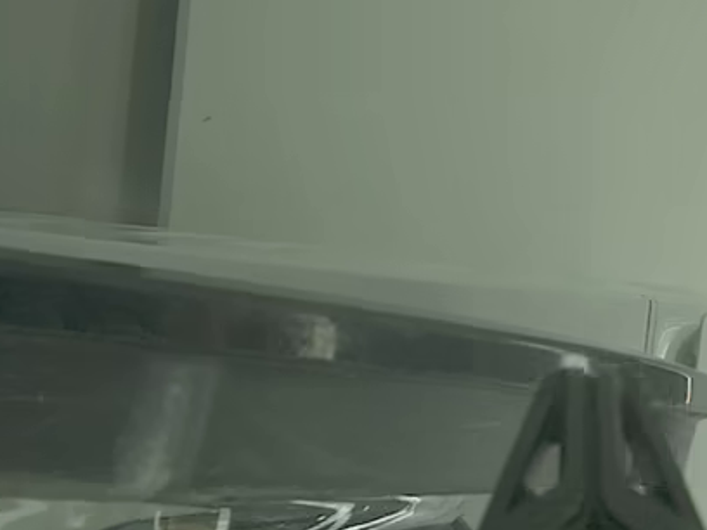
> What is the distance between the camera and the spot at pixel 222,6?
The depth is 119.8 centimeters.
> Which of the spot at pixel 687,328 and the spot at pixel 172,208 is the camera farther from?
I think the spot at pixel 172,208.
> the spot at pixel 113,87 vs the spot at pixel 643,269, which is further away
The spot at pixel 113,87, I'd say.
